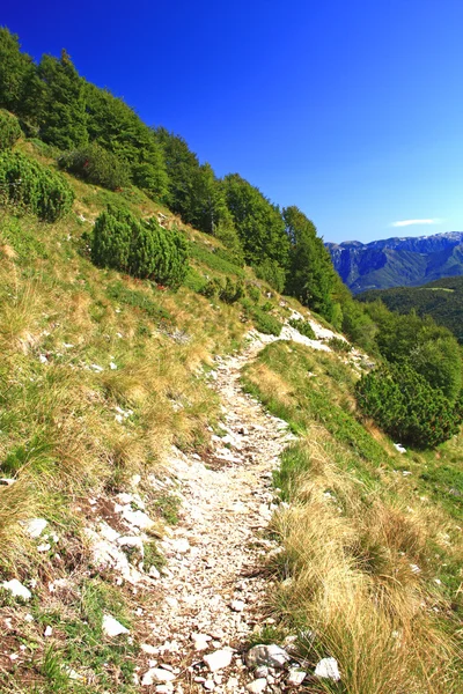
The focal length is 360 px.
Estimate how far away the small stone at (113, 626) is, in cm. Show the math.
Endpoints: (104, 614), (127, 634)
Physical size ~ 21.3 cm
Size in the image = sqrt((127 - 104)**2 + (634 - 614)**2) = 30 px
Depth = focal length * physical size / size in the image = 360 * 21.3 / 30 = 255.6 cm
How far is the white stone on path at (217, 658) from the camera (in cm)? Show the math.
Endpoints: (204, 664), (232, 652)
Physical size ~ 21.8 cm
Size in the image = sqrt((232 - 204)**2 + (664 - 652)**2) = 30 px
Depth = focal length * physical size / size in the image = 360 * 21.8 / 30 = 261.6 cm
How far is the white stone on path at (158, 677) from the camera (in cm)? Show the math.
Endpoints: (141, 680), (175, 676)
Physical size ~ 22.3 cm
Size in the image = sqrt((175 - 141)**2 + (680 - 676)**2) = 34 px
Depth = focal length * physical size / size in the image = 360 * 22.3 / 34 = 236.1 cm
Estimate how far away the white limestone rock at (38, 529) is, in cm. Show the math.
Endpoints: (25, 526), (46, 526)
Physical size ~ 16.4 cm
Size in the image = 46 - 25 = 21 px
Depth = focal length * physical size / size in the image = 360 * 16.4 / 21 = 281.1 cm
